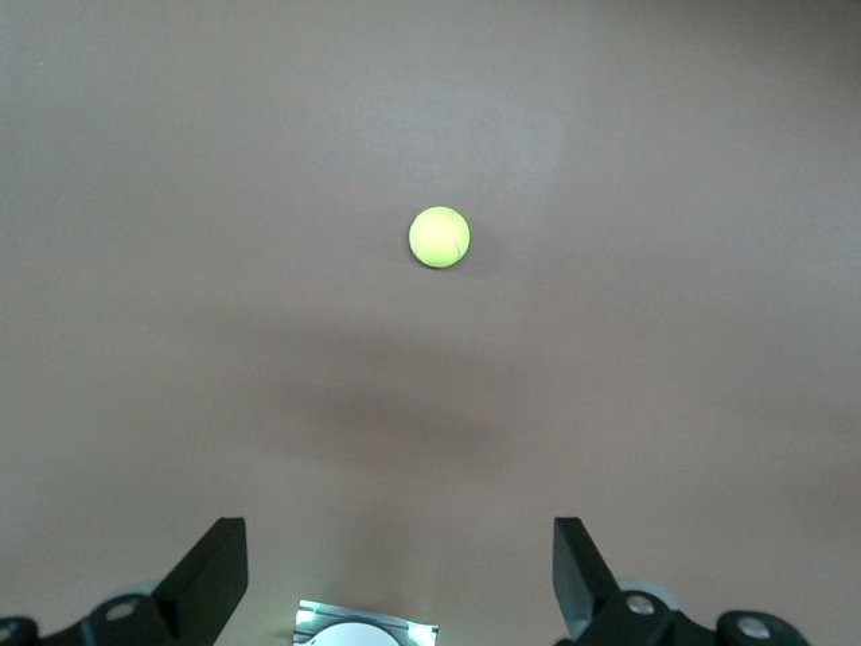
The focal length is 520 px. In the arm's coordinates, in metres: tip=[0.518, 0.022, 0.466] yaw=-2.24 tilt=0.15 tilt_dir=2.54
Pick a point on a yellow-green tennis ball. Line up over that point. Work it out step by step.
Yellow-green tennis ball: at (440, 229)
Where the gripper would land: (421, 286)
Error right in the image ≈ 0.022 m
Error up in the image ≈ 0.070 m
Image right, in the arm's axes = (cos(yaw), sin(yaw)) = (cos(-2.24), sin(-2.24)) = (-0.620, -0.784)
Image up, in the arm's axes = (-sin(yaw), cos(yaw)) = (0.784, -0.620)
Move = error right × image right + error up × image up = 0.022 × (-0.620, -0.784) + 0.070 × (0.784, -0.620) = (0.041, -0.061) m
New position = tip + move = (0.518, 0.022) + (0.041, -0.061) = (0.559, -0.039) m
Length of the move = √(0.041² + (-0.061)²) = 0.073 m
Lined up before the move (within 0.02 m)? 0.073 ≥ 0.02, so no
